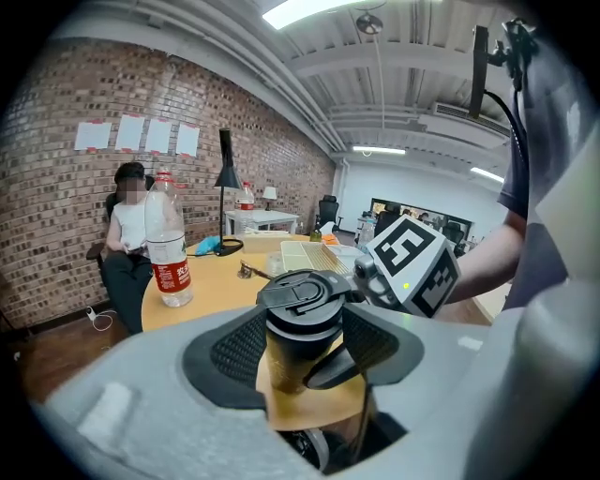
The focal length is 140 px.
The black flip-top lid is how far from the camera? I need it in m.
The range from the camera to the black flip-top lid is 0.12 m.
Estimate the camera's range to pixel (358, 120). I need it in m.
In this image, the depth of pixel (358, 120) is roughly 2.15 m.
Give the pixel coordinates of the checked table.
I can't spot any checked table.
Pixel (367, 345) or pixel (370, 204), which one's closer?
Of pixel (370, 204) and pixel (367, 345), the lower depth value goes to pixel (367, 345).
